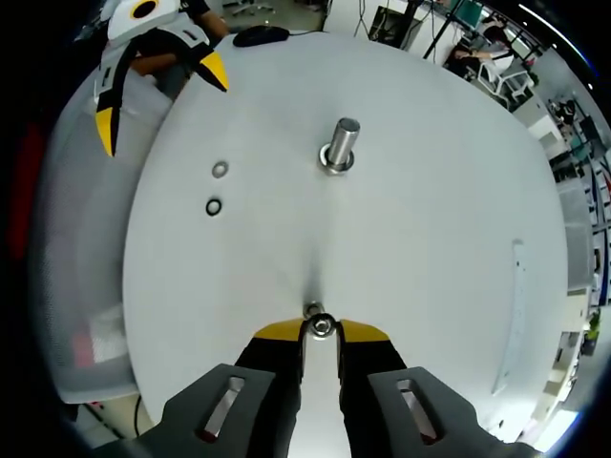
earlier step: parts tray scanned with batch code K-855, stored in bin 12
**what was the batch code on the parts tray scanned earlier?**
the batch code was K-855.

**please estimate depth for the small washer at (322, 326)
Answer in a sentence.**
The camera's distance to the small washer at (322, 326) comes out to 0.119m.

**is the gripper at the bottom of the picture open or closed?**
closed on a small metal part

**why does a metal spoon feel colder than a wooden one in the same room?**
metal conducts heat away from your hand faster than wood does.

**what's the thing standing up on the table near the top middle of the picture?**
a shiny metal cylinder, like a bolt

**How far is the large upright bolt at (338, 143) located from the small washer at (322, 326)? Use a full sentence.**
Measured in 3D, the distance from the large upright bolt at (338, 143) to the small washer at (322, 326) is 0.142m.

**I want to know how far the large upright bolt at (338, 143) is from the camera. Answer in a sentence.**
The camera's distance to the large upright bolt at (338, 143) comes out to 0.159m.

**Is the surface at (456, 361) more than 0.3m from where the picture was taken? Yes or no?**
no

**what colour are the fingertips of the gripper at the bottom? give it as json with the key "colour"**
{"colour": "yellow"}

